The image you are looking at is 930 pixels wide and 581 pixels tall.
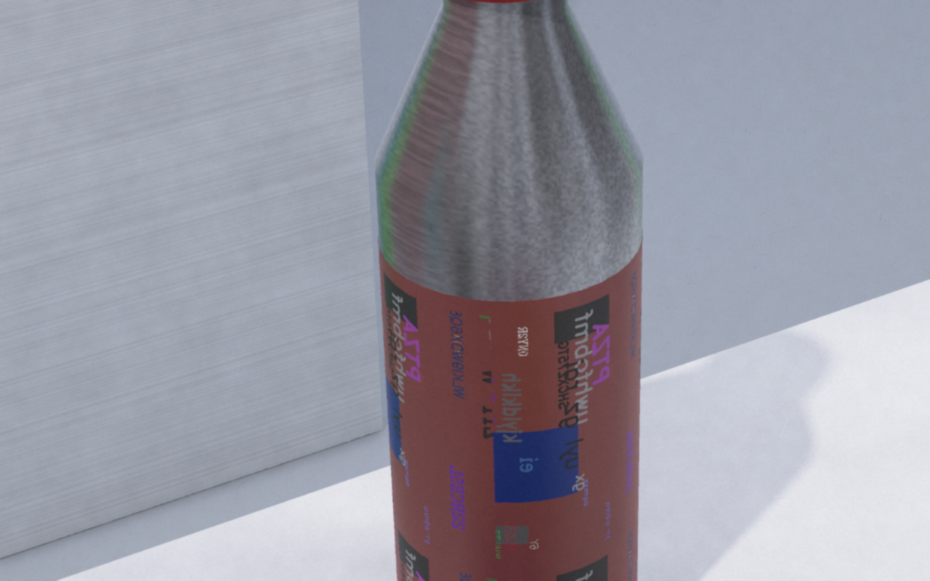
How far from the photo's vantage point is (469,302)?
1.511 feet

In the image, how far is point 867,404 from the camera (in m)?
0.617

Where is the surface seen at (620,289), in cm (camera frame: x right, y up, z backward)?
(3.3, 0.0, -47.1)

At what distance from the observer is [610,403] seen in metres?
0.483

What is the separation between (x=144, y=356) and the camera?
1.716 metres

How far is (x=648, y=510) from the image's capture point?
57.7cm

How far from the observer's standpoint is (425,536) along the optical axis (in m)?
0.501

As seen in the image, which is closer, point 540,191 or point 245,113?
point 540,191

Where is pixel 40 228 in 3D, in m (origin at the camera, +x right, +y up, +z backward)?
(-0.312, 0.046, -1.619)

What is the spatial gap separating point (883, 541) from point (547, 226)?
0.164 meters

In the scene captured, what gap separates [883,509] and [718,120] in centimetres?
180.9

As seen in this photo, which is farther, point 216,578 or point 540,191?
point 216,578

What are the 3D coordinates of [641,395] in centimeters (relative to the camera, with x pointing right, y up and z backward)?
(5.0, -3.0, -62.4)

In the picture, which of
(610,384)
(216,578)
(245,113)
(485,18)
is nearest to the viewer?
(485,18)

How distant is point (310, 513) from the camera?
58.1 centimetres

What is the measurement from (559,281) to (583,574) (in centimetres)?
7.9

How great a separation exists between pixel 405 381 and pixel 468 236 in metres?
0.046

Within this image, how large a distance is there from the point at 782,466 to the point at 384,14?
6.804 ft

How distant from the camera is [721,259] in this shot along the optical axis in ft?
6.914

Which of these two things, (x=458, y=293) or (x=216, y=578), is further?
(x=216, y=578)

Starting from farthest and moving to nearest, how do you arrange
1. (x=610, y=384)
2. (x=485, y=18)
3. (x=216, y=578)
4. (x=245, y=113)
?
(x=245, y=113), (x=216, y=578), (x=610, y=384), (x=485, y=18)

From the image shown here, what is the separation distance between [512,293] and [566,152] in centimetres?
3.2

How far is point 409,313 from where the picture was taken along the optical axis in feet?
1.549
